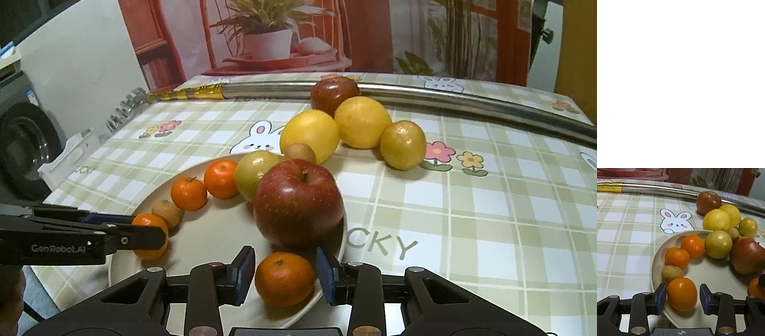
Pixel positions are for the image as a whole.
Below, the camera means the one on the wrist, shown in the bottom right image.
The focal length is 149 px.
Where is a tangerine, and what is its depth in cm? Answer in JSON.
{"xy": [682, 294], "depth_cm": 13.7}
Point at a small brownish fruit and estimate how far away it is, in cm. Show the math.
Location: (671, 274)
Edges: (661, 277), (680, 269)
Span in the image = sqrt((680 - 661)**2 + (277 - 269)**2) = 21 px
Physical span ~ 2.5 cm
Distance from the camera = focal length * physical span / span in the image = 149 * 2.5 / 21 = 17.7 cm
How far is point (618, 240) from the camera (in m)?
0.238
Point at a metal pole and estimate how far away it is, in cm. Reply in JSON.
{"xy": [652, 187], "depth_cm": 36.8}
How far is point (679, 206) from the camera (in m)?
0.365
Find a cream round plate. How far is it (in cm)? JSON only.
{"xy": [656, 256], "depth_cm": 19.6}
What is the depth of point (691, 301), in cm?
14.0
